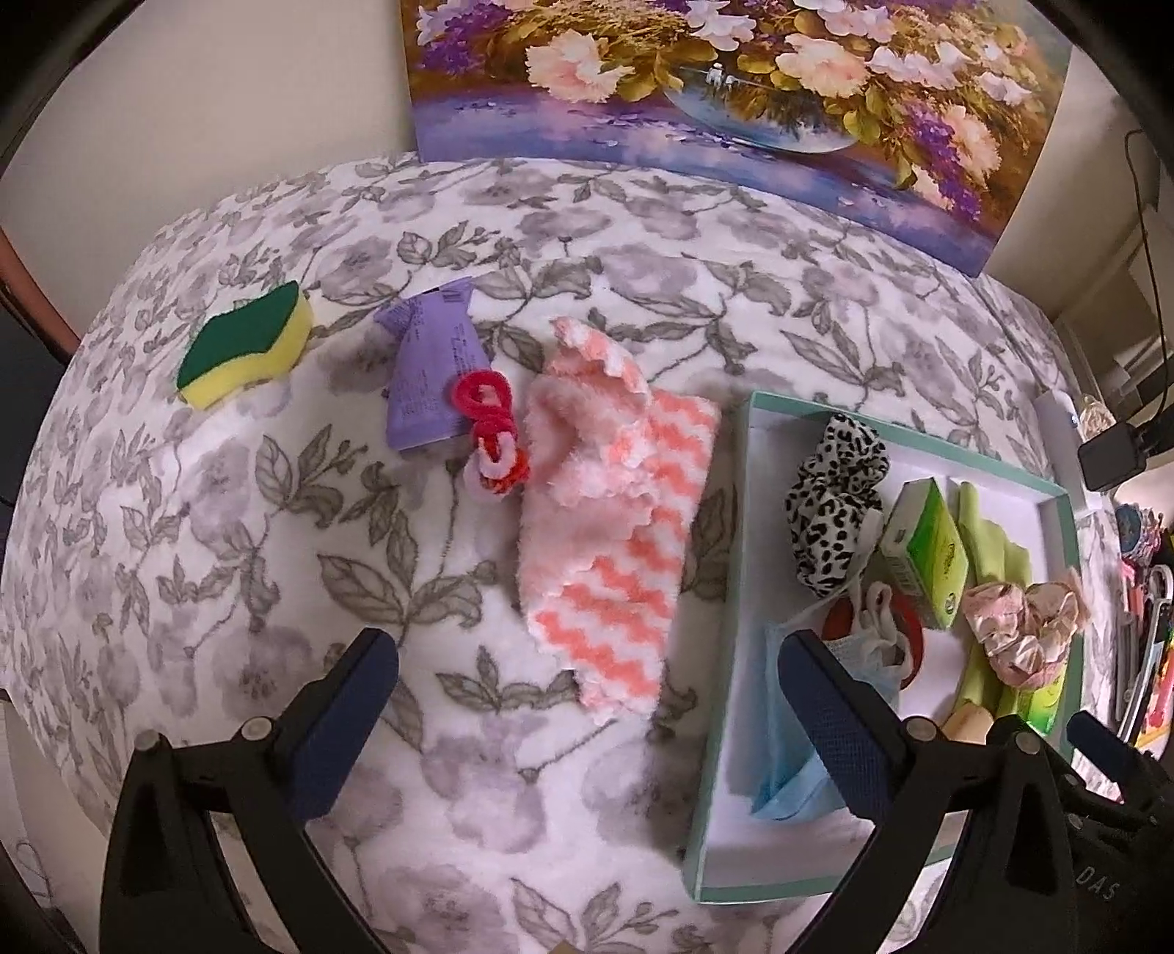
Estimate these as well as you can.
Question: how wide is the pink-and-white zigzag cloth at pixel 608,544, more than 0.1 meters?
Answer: no

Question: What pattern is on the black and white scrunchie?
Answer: It has black spots on a white background.

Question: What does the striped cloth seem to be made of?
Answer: soft, fluffy fabric

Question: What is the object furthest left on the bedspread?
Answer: a green and yellow sponge

